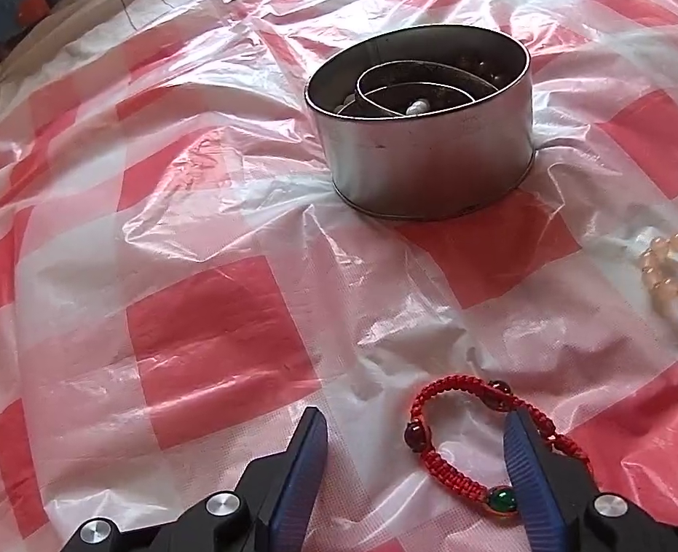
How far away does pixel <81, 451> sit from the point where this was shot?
I'd estimate 12.4 centimetres.

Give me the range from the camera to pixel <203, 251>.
Depth: 16.5 centimetres.

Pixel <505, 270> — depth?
Pixel <505, 270> sits about 14.9 centimetres away.

